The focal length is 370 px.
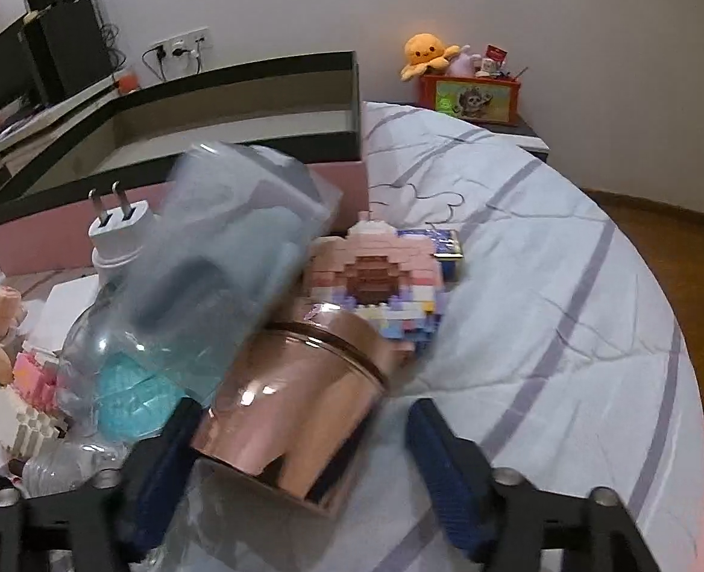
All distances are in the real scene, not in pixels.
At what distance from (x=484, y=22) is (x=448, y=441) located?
4.755 ft

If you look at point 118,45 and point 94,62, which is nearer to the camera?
point 94,62

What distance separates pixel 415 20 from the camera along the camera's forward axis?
41.62 inches

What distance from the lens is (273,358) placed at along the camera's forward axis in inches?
3.70

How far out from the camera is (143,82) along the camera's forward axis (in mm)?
1176

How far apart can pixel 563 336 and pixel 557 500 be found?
0.086m

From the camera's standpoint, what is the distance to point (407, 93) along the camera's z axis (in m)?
1.267

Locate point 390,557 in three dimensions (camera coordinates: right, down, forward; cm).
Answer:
(1.4, 7.6, 8.5)

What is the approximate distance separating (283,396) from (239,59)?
4.757 ft

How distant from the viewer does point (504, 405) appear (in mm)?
118

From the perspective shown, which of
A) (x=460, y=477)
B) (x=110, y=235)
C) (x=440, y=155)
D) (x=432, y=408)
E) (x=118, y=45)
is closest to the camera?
(x=460, y=477)

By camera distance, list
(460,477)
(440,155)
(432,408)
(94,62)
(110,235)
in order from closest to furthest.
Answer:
1. (460,477)
2. (432,408)
3. (110,235)
4. (440,155)
5. (94,62)

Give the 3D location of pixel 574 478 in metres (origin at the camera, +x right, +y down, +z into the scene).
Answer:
(0.076, 0.061, 0.095)

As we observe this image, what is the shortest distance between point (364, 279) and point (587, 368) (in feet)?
0.317

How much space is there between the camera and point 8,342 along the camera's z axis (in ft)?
0.372

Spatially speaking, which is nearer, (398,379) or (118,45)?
(398,379)

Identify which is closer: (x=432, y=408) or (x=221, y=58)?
(x=432, y=408)

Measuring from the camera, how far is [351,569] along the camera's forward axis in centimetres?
8.3

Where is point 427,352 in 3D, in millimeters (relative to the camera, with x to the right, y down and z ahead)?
(29, 25, 137)

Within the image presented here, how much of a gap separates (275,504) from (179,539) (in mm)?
34

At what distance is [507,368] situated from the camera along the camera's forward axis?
0.129m

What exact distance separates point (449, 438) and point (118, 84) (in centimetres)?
156.7

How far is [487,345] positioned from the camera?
13.7cm
